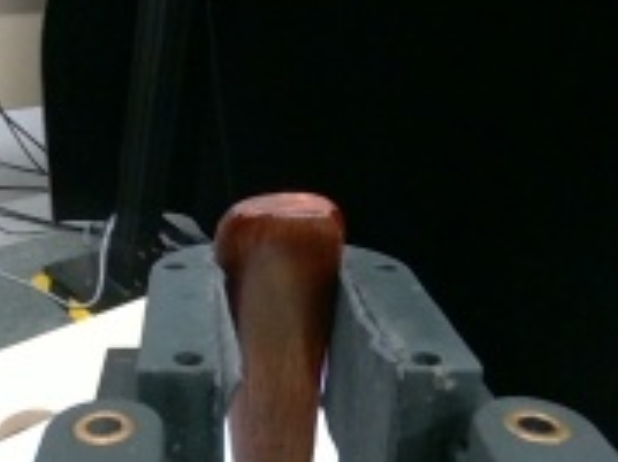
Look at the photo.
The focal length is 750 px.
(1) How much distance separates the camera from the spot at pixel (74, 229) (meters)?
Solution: The depth is 1.947 m.
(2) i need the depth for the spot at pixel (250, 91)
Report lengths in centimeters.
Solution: The spot at pixel (250, 91) sits about 144.6 cm away.
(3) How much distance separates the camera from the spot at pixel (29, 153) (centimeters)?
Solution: Around 225.5 cm.
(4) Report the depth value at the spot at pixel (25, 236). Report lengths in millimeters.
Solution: It's roughly 1859 mm from the lens.
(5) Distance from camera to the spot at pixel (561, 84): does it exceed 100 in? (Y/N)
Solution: N
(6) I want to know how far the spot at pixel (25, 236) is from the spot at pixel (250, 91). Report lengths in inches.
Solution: The distance is about 31.2 in.
